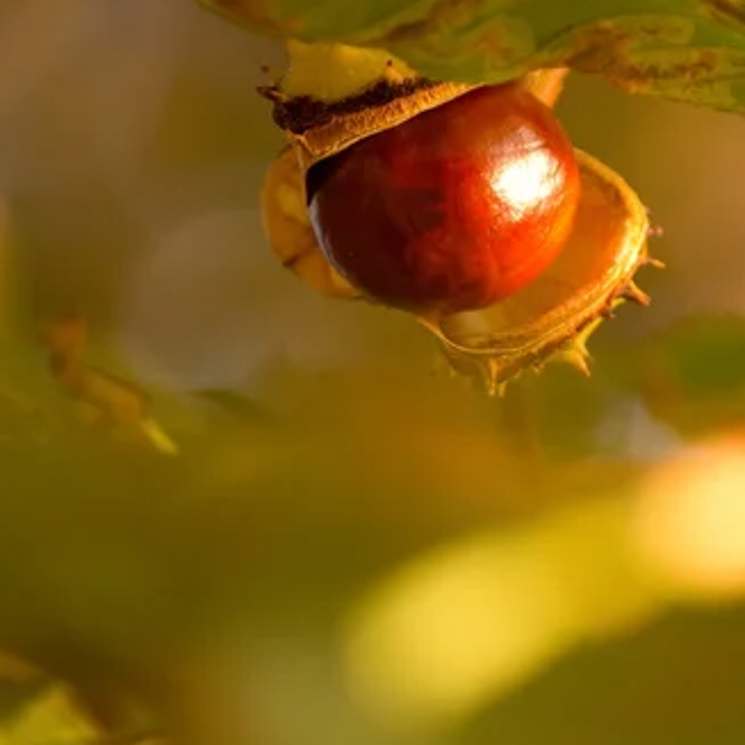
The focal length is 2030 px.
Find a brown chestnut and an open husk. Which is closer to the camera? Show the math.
Brown chestnut: at (449, 203), depth: about 21.9 cm
Open husk: at (511, 317), depth: about 25.8 cm
Compare the depths: 21.9 < 25.8
Answer: brown chestnut
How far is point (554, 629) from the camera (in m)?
0.27
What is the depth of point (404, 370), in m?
0.28
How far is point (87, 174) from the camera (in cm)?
27.7
